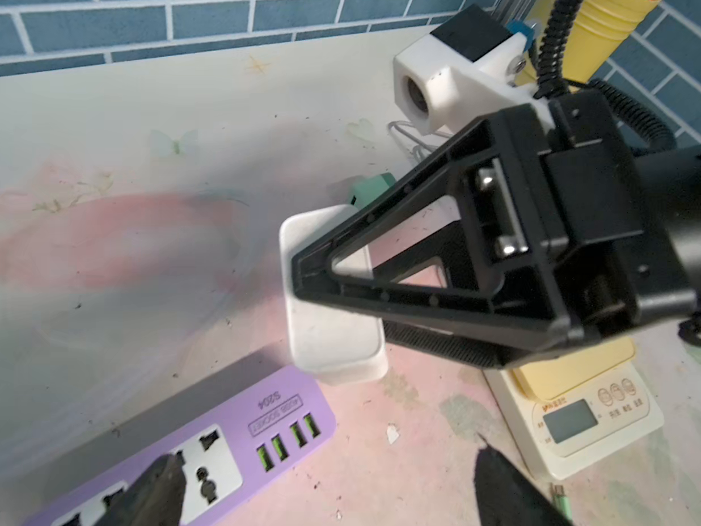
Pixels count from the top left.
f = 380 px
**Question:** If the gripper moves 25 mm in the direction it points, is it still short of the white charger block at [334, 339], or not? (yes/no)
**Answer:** Yes

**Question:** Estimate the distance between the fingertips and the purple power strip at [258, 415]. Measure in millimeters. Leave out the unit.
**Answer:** 141

